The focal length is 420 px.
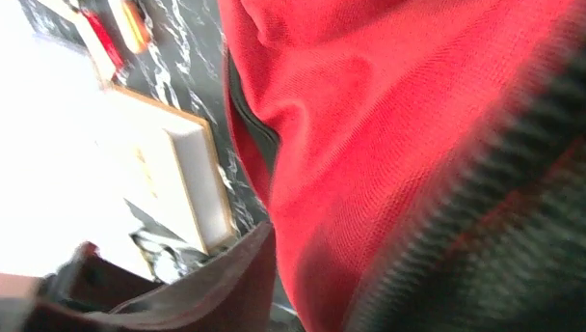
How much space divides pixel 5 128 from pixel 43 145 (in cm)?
5.8

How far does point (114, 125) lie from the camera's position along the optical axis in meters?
0.52

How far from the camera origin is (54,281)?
0.18 metres

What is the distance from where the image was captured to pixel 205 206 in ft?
1.56

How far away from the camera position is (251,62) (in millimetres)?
201

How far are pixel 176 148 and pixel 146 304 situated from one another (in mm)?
365

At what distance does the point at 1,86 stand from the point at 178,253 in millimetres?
394

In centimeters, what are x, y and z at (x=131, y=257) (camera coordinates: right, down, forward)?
(-31.2, 17.8, 84.5)

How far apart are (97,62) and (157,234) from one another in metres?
0.32

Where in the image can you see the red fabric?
[380, 103]

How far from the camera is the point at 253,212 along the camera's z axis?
1.505 feet

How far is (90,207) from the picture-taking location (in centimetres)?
79.9

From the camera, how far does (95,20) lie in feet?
1.71

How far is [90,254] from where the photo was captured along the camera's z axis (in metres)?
0.19

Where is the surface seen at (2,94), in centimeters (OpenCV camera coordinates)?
(-47.0, -11.6, 72.9)

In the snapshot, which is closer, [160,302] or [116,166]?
[160,302]

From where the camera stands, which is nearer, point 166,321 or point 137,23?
point 166,321

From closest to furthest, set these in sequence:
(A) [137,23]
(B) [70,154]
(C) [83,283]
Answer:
(C) [83,283], (A) [137,23], (B) [70,154]
